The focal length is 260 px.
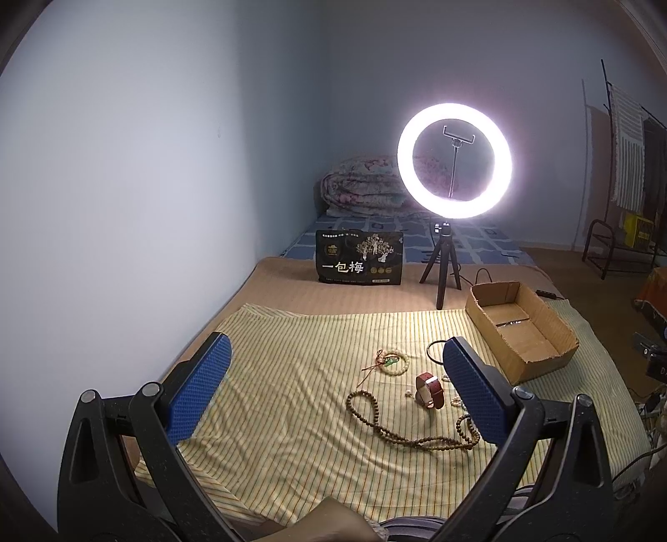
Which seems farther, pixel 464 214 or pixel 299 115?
pixel 299 115

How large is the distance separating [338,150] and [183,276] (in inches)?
59.91

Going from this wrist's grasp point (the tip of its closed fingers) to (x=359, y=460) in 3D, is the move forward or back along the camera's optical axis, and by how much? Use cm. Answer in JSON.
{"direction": "forward", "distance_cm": 14.2}

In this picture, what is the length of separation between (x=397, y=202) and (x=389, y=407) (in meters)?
1.152

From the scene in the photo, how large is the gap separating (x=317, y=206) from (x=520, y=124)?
5.413 feet

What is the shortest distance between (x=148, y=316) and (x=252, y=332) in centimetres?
23.0

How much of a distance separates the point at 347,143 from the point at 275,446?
1792 mm

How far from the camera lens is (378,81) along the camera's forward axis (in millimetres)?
1449

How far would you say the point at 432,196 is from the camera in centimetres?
54.1

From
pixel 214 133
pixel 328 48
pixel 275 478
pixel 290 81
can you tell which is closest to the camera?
pixel 275 478

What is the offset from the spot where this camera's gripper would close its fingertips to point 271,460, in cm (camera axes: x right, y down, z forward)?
(-8.7, 24.0, 14.2)

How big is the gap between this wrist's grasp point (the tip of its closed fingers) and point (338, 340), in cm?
39.6

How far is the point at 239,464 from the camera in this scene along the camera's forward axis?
0.260 meters

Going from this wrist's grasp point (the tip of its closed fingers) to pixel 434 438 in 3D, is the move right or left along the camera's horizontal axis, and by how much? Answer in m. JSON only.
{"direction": "right", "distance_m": 0.142}

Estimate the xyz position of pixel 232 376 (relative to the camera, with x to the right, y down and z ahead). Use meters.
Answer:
(-0.188, 0.210, 0.417)

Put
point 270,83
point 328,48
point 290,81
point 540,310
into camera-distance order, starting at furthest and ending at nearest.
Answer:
1. point 328,48
2. point 290,81
3. point 270,83
4. point 540,310

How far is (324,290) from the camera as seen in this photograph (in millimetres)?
694

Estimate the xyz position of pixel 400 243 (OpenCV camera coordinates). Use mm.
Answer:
(176, -52, 661)

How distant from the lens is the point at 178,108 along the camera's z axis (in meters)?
0.409

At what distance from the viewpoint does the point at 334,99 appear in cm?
155.8

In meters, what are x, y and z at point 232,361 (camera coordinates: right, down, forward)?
(-0.199, 0.193, 0.452)

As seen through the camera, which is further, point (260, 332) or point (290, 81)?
point (290, 81)

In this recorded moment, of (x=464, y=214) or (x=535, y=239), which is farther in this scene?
(x=535, y=239)

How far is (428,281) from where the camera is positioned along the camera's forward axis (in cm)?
70.4

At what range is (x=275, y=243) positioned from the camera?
3.112ft

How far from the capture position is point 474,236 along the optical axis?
1.062 m

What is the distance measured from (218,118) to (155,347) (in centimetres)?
57.2
